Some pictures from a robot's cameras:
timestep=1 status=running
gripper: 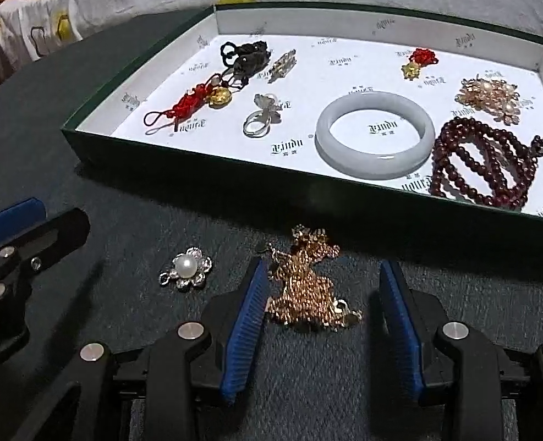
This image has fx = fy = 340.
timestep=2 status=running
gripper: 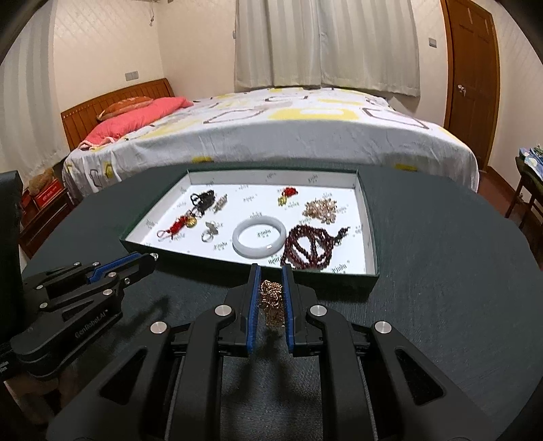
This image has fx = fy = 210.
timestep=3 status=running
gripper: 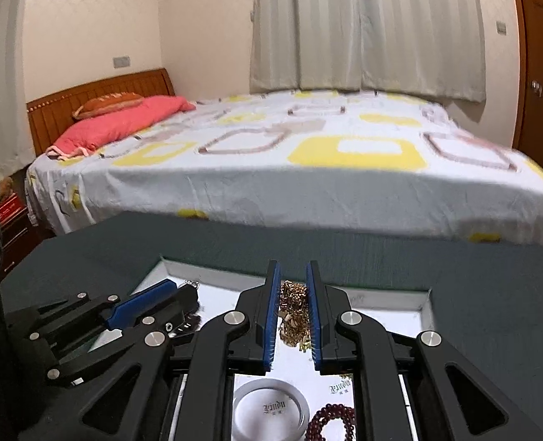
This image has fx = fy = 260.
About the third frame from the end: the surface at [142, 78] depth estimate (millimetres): 251
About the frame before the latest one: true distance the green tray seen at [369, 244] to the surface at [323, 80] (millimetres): 1788
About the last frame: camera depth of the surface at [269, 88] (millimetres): 1668
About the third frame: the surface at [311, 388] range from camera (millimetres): 191
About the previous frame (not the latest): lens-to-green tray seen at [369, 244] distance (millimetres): 215
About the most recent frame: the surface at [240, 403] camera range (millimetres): 185
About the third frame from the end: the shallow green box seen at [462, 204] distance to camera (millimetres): 109
